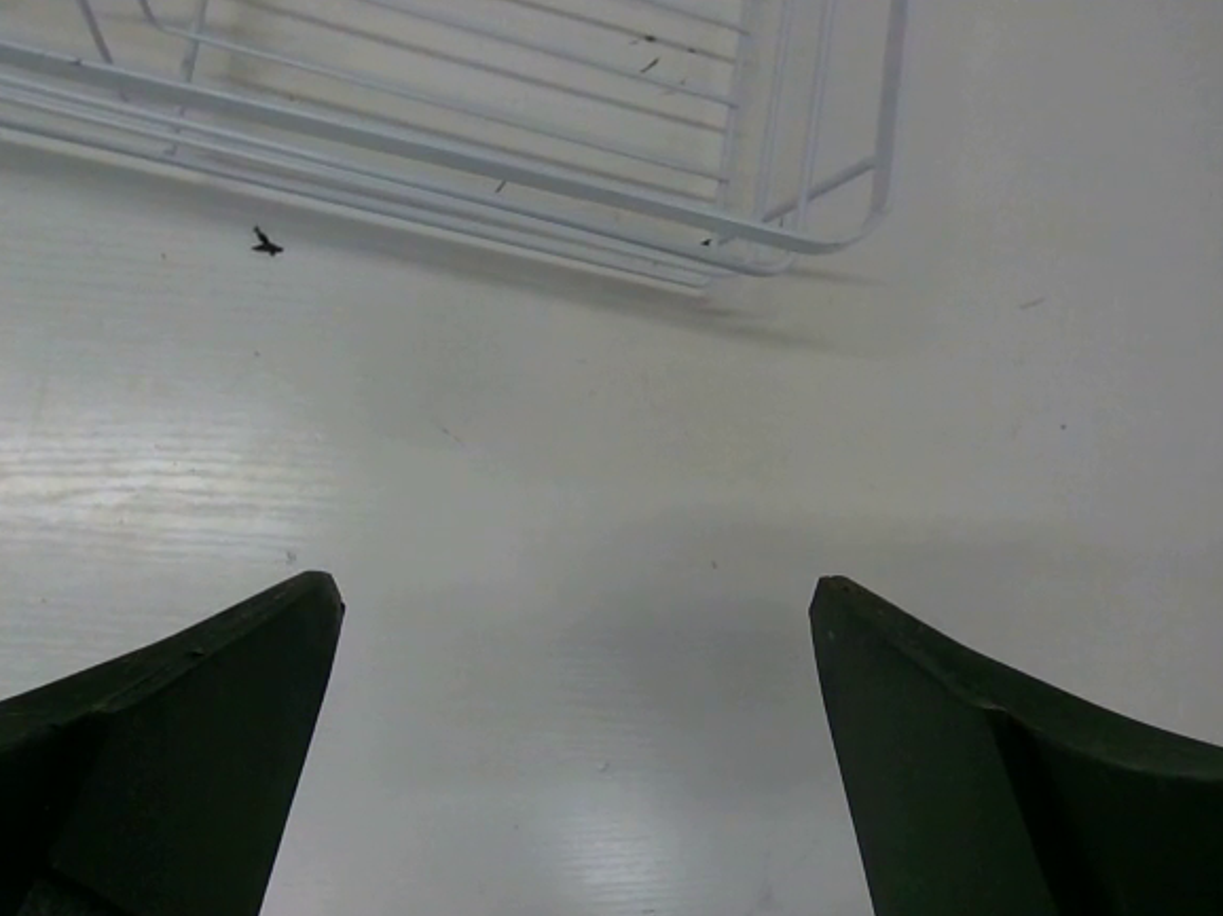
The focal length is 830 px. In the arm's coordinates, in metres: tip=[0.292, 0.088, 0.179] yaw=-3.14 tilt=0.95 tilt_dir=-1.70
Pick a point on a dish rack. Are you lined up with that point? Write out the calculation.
Dish rack: at (678, 134)
Going straight down, the gripper lands at: (510, 566)
Error right in the picture ≈ 0.065 m
Error up in the picture ≈ 0.175 m
Picture right, in the arm's axes = (cos(yaw), sin(yaw)) = (cos(-3.14), sin(-3.14)) = (-1.000, -0.002)
Picture up, in the arm's axes = (-sin(yaw), cos(yaw)) = (0.002, -1.000)
Move = error right × picture right + error up × picture up = 0.065 × (-1.000, -0.002) + 0.175 × (0.002, -1.000) = (-0.065, -0.175) m
New position = tip + move = (0.292, 0.088) + (-0.065, -0.175) = (0.227, -0.087) m
Length of the move = √((-0.065)² + (-0.175)²) = 0.187 m
Lined up (within 0.02 m)? 0.187 ≥ 0.02, so no
